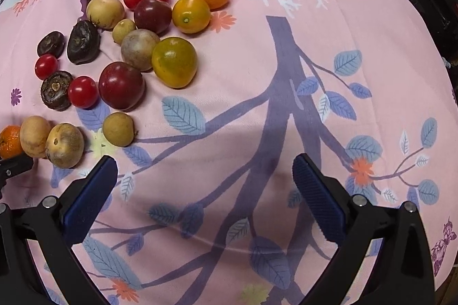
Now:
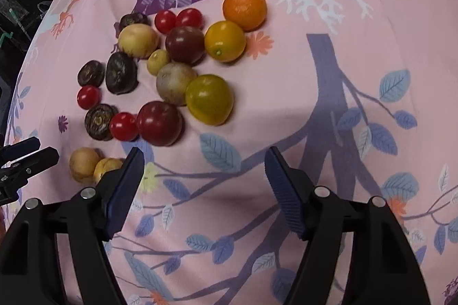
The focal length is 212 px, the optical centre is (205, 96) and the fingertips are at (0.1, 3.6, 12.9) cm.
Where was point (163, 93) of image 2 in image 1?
[127, 56]
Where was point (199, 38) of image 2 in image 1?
[167, 9]
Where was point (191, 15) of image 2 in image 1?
out of view
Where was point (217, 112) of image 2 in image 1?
[183, 70]
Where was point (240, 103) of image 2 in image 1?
[204, 68]
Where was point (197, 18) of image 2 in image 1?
out of view
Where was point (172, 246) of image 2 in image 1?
[134, 221]
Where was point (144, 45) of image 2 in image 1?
[112, 14]
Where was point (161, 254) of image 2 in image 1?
[123, 232]
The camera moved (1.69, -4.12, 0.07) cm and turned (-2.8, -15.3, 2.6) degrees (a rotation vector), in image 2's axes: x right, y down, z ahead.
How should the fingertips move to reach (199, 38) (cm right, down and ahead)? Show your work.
Same point in image 1: (167, 9)
Lens distortion: too large to triangulate
Depth by eye: about 19.7 cm
Right of the camera: about -0.6 cm
Down from the camera: about -5.6 cm
Offset = (right, down, depth) - fingertips = (-0.6, -5.6, 19.7) - (0.1, 3.6, 12.9) = (-0.7, -9.2, 6.8) cm
Between the fingers? no
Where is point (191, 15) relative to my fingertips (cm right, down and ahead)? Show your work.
Same point in image 1: out of view, so can't triangulate
Depth by eye: about 21.6 cm
Right of the camera: about -1.6 cm
Down from the camera: about -8.7 cm
Offset = (right, down, depth) - fingertips = (-1.6, -8.7, 21.6) - (0.1, 3.6, 12.9) = (-1.7, -12.3, 8.7) cm
Between the fingers? no
